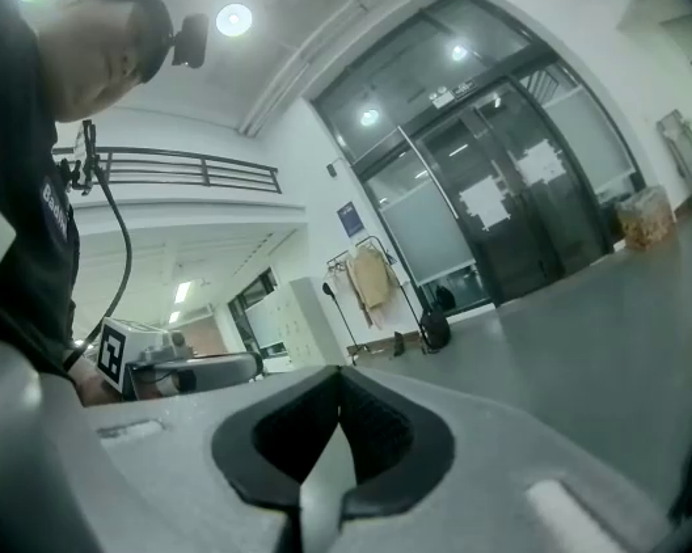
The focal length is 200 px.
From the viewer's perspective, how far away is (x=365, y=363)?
106.95 inches

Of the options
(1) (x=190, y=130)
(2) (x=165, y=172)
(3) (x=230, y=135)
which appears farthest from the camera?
(3) (x=230, y=135)

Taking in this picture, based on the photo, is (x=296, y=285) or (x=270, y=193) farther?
(x=296, y=285)

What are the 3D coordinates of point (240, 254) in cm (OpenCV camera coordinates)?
(-220.4, -43.6, 380.8)

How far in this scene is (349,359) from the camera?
3.271 metres

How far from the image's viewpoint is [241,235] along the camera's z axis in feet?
10.186

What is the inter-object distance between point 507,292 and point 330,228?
2668mm

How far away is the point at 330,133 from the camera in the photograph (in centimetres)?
300.9

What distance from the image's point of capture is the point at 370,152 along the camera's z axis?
266.7cm

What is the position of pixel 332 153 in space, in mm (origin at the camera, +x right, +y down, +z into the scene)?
(-208, -1906, 2748)

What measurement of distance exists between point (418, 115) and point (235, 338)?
285.39 inches

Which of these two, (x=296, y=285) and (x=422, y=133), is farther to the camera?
(x=296, y=285)

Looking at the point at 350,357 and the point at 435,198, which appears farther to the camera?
the point at 350,357

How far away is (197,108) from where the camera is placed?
2274mm

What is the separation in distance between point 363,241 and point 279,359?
432.9cm

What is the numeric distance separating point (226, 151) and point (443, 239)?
3.807 m

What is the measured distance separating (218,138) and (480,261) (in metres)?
4.671

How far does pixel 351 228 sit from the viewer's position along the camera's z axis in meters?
2.844

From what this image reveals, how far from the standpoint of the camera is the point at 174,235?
1.745 metres

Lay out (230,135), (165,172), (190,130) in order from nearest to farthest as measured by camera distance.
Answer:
(165,172) → (190,130) → (230,135)

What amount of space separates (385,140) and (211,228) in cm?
264.9

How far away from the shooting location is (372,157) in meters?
2.672

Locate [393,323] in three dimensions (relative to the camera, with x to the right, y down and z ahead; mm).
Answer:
(687, 673, 2782)
